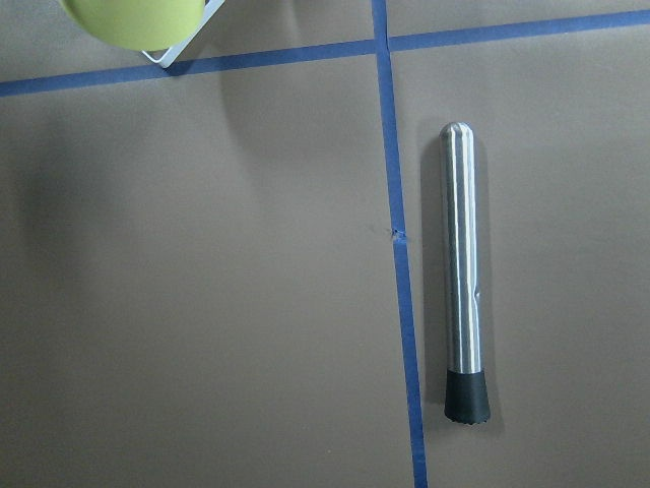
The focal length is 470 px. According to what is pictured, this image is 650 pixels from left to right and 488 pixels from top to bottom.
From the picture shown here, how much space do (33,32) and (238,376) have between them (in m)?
0.288

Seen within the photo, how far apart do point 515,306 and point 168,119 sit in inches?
11.24

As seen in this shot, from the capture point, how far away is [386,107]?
33.4 cm

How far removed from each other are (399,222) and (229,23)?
18.4 centimetres

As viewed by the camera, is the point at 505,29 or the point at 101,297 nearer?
the point at 505,29

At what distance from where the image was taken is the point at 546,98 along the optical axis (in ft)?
1.089

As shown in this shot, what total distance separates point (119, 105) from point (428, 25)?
225mm

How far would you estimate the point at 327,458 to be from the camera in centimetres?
35.9

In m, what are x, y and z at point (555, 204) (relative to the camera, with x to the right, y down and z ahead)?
(0.165, -0.030, 0.339)

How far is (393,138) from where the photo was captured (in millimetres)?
336

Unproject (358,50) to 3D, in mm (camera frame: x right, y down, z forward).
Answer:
(23, -138, 331)

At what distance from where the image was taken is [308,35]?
1.085 feet

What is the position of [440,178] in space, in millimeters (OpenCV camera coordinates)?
(82, -49, 338)

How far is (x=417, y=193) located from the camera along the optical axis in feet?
1.115

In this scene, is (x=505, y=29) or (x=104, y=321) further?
(x=104, y=321)

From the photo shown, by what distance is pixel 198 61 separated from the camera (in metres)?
0.333

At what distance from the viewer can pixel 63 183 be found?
34.3cm

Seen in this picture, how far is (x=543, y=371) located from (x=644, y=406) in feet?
0.267

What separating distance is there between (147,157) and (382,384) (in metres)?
0.239

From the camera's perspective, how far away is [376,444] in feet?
1.174
